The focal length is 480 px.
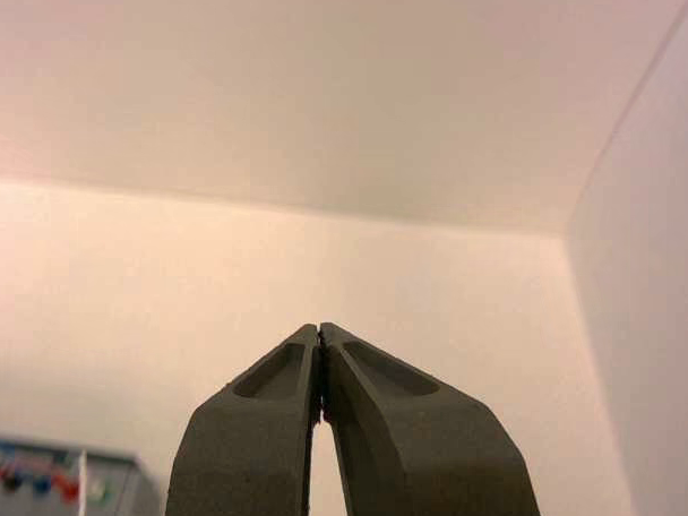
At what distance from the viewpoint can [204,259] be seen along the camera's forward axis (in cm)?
58.2

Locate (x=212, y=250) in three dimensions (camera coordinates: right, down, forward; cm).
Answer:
(-16.7, -0.9, 59.2)

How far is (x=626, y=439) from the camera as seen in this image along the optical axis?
0.52 metres

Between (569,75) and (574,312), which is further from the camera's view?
(574,312)

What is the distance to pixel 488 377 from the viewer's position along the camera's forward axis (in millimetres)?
523

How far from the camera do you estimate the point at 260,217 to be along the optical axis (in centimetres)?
63.6

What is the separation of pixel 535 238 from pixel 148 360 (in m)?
0.50

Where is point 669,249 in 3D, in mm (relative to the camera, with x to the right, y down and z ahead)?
(303, -8, 484)

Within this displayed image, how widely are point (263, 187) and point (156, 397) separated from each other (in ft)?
0.97

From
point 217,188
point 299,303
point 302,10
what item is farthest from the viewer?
point 217,188

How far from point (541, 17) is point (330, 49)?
0.20 metres

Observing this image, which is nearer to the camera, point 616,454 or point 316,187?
point 616,454

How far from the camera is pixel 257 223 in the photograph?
2.065ft

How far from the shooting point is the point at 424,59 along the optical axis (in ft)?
1.64

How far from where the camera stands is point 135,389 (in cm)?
46.7

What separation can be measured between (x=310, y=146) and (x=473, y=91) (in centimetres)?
18.9

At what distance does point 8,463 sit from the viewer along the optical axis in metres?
0.34

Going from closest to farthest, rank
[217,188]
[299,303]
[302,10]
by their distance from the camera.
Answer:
1. [302,10]
2. [299,303]
3. [217,188]

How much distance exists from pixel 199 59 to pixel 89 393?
36.9 cm

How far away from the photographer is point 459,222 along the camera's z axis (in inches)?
25.61

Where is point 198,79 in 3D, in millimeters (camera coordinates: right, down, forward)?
(-163, -199, 522)

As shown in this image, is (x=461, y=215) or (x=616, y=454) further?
(x=461, y=215)

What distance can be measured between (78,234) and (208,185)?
18.0 centimetres
